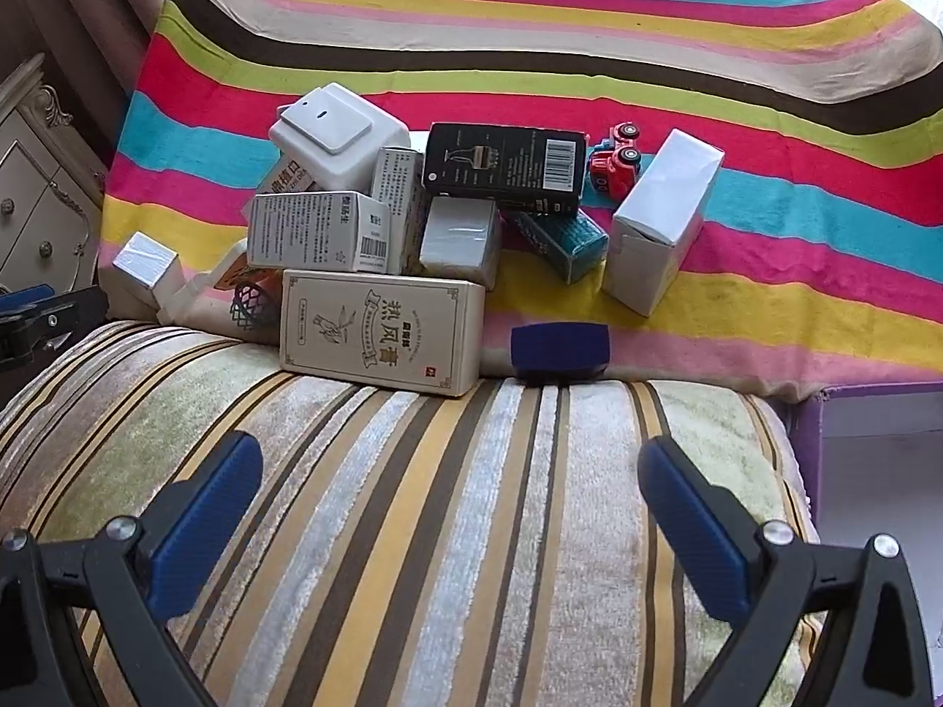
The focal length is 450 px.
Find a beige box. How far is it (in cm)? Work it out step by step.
Position in the image: (360, 327)
Opposite edges: (376, 385), (385, 275)
Apparent size = √((385 - 376)² + (385 - 275)²) = 110 px
Actual size ≈ 5.1 cm
Depth = focal length × actual size / apparent size = 450 × 5.1 / 110 = 20.9 cm
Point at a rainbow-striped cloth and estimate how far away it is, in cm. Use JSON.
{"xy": [762, 31], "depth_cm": 37.2}
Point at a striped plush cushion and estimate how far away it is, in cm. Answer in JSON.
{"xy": [449, 598], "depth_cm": 11.0}
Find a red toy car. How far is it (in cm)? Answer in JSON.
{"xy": [615, 159], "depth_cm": 26.2}
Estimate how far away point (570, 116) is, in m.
0.339
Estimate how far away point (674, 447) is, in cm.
9.7
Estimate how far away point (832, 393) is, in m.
0.182
